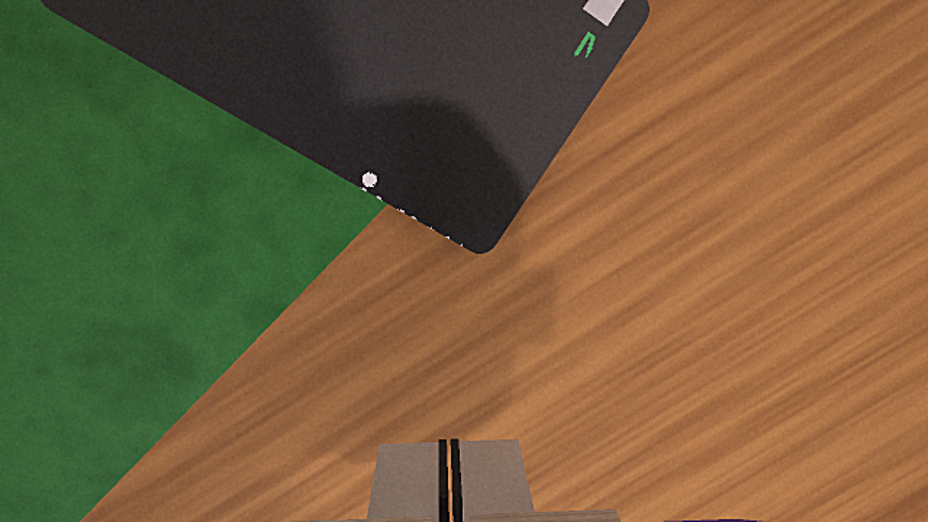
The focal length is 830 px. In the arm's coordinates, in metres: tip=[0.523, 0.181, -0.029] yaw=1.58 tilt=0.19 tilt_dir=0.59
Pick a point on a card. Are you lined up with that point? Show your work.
Card: at (392, 86)
Going straight down, the gripper lands at: (435, 426)
Gap right in the image ~ -0.005 m
Gap up in the image ~ 0.068 m
Image right, in the arm's axes = (cos(yaw), sin(yaw)) = (cos(1.58), sin(1.58)) = (-0.009, 1.000)
Image up, in the arm's axes = (-sin(yaw), cos(yaw)) = (-1.000, -0.009)
Move = gap right * image right + gap up * image up = -0.005 * (-0.009, 1.000) + 0.068 * (-1.000, -0.009) = (-0.068, -0.006) m
New position = tip + move = (0.523, 0.181) + (-0.068, -0.006) = (0.455, 0.175) m
Distance to move = sqrt((-0.068)**2 + (-0.006)**2) = 0.068 m
Lined up (within 0.02 m)? 0.068 >= 0.02, so no
